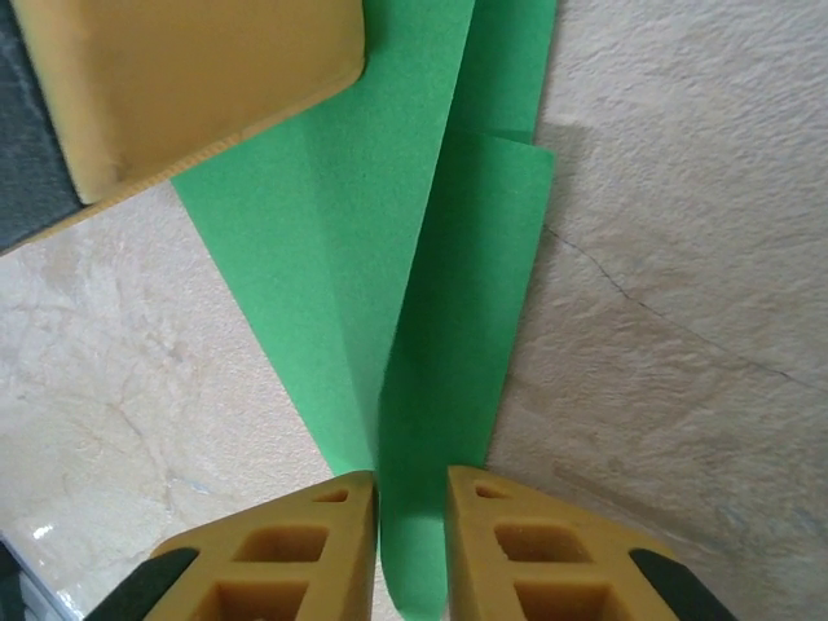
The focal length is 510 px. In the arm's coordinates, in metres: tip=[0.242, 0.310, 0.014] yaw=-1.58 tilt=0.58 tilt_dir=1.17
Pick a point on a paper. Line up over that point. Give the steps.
Paper: at (305, 214)
Where the gripper would land: (414, 491)
Offset right in the image: about -0.021 m
Offset up in the image: about 0.050 m
Image right, in the arm's axes = (cos(yaw), sin(yaw)) = (cos(-1.58), sin(-1.58)) = (-0.009, -1.000)
Image up, in the arm's axes = (-sin(yaw), cos(yaw)) = (1.000, -0.009)
Move = offset right * image right + offset up * image up = -0.021 * (-0.009, -1.000) + 0.050 * (1.000, -0.009) = (0.050, 0.021) m
New position = tip + move = (0.242, 0.310) + (0.050, 0.021) = (0.292, 0.331) m
Length of the move = sqrt(0.050^2 + 0.021^2) = 0.054 m
Lined up before the move (within 0.02 m)? 0.054 >= 0.02, so no
